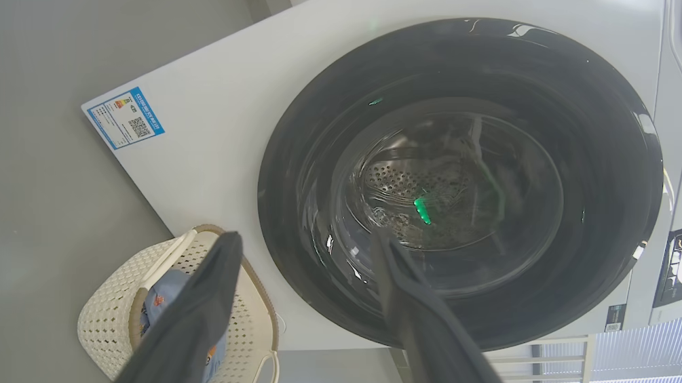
In this picture, how far from the camera is the point at (151,147) in cm?
Answer:
Roughly 45.6 cm.
In this picture, how far from the camera is the point at (396,105) in cm?
Answer:
Roughly 36.9 cm.
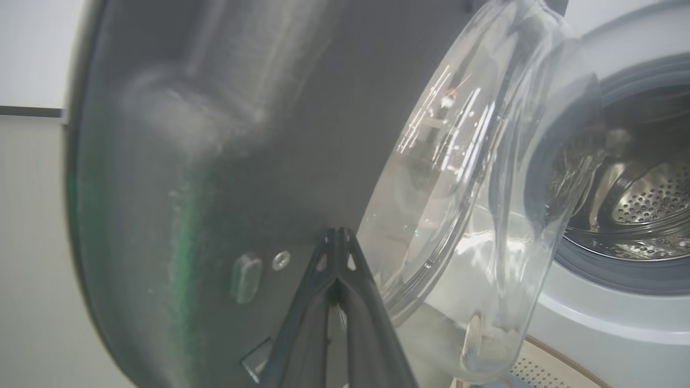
In this picture, how far from the camera is the point at (599,255) in cm?
Answer:
Roughly 39.5 cm.
In this picture, how far from the camera is the point at (560,326) in cm?
Answer:
Roughly 44.3 cm.
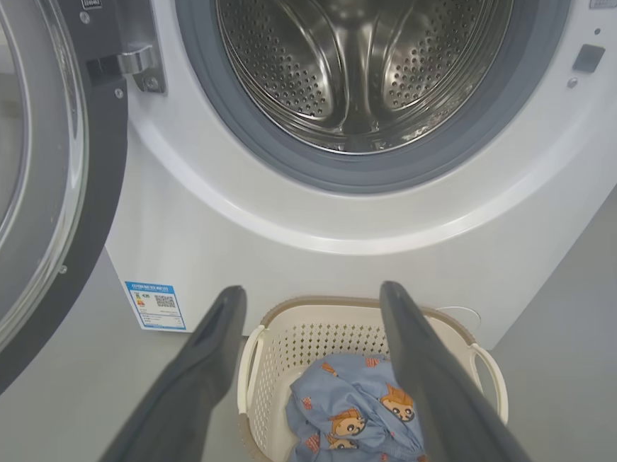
In this picture, how far from the camera is the point at (195,277) in cm?
Answer:
Roughly 46.4 cm.
In this picture, how far from the camera is the point at (386,164) in cm?
Answer:
Roughly 37.3 cm.
